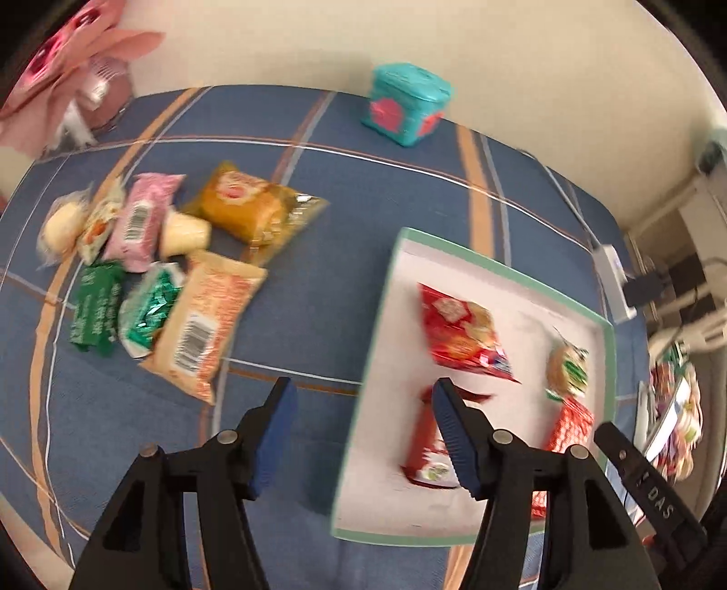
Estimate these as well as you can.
Please tell me whether the spot at pixel [257, 469] or the spot at pixel [181, 136] is farther from the camera.
the spot at pixel [181, 136]

Please tell me whether the spot at pixel [440, 97] or the spot at pixel [270, 517] is farther from the camera.
the spot at pixel [440, 97]

Please tell me whether the spot at pixel [533, 208] or the spot at pixel [449, 230] is farther from the camera.
the spot at pixel [533, 208]

What's the camera depth reading for the spot at pixel [383, 254], in mm?
That's 234 millimetres.

